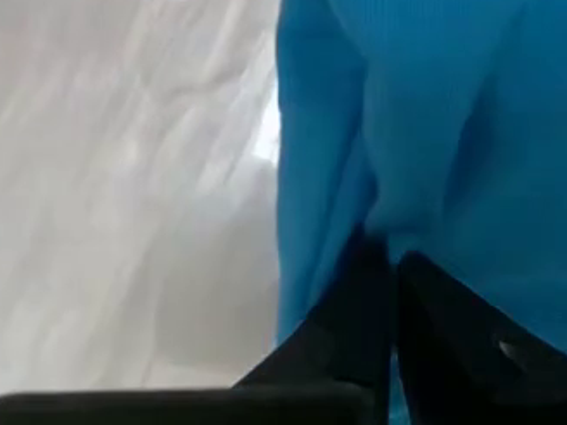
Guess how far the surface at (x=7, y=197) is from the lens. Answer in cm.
around 12.6 centimetres

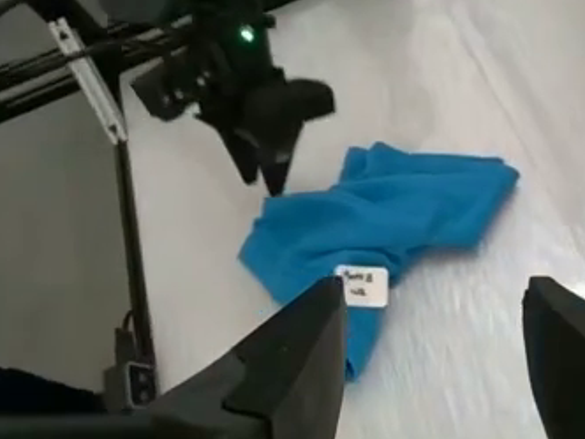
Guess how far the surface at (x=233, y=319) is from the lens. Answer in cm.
around 62.3 centimetres

